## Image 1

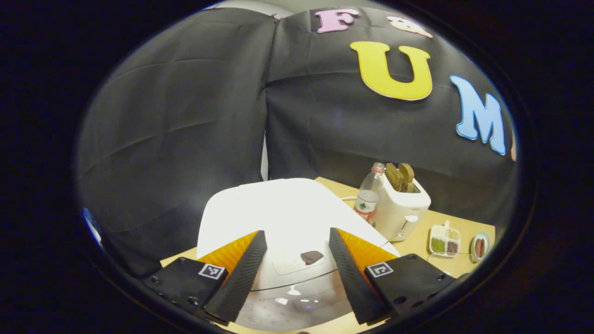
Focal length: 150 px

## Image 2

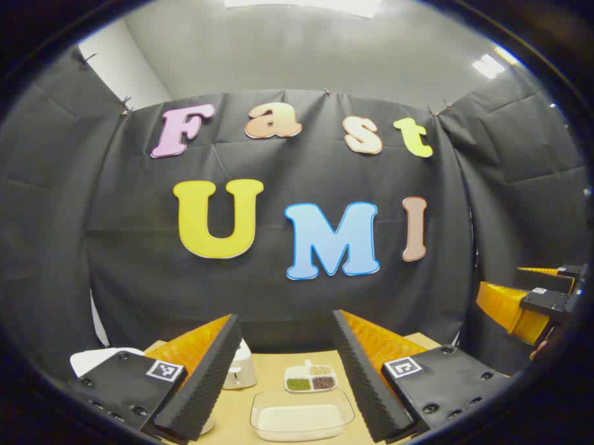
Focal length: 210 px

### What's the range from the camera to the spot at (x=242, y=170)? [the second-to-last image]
approx. 28 in

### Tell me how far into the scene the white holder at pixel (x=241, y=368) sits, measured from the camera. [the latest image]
approx. 17 in

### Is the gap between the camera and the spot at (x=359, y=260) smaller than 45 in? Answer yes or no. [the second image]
yes

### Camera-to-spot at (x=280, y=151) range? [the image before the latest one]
approx. 31 in

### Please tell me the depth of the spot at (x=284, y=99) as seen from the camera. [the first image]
approx. 25 in

